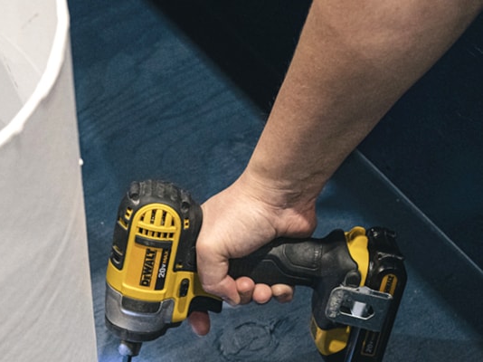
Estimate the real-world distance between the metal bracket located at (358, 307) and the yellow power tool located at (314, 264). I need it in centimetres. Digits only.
4.7
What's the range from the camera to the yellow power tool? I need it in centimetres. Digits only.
96.1
